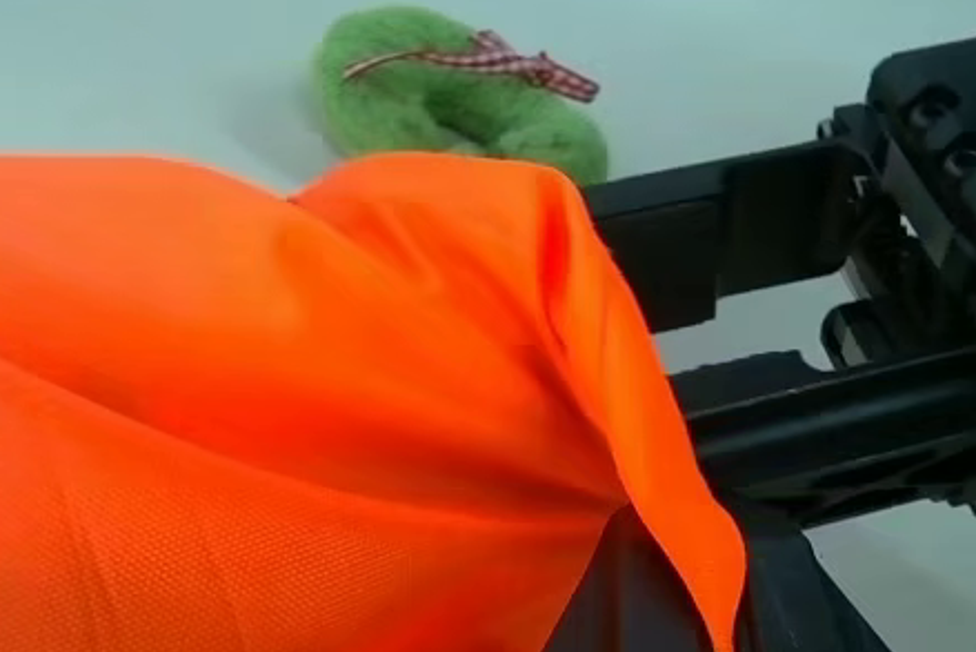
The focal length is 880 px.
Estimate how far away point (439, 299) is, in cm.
10.0
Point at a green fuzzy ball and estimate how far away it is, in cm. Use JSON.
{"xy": [412, 105], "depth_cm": 22.4}
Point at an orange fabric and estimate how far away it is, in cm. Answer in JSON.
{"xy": [263, 472], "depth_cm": 9.5}
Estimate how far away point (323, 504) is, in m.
0.095
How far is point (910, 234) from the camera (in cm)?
12.5
